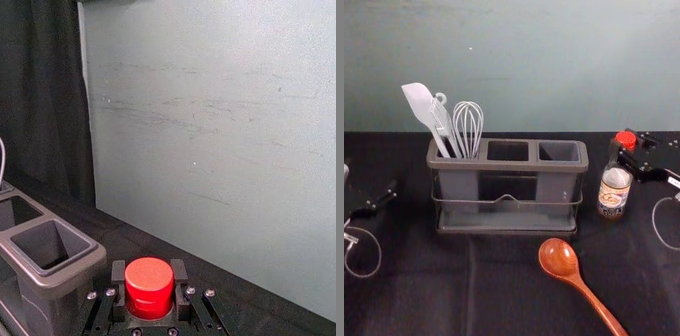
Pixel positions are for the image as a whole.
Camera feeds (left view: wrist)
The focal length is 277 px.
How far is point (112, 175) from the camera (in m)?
0.98
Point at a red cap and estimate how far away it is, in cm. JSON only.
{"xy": [149, 281], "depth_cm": 12.3}
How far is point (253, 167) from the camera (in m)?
0.65
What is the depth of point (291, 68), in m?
0.54
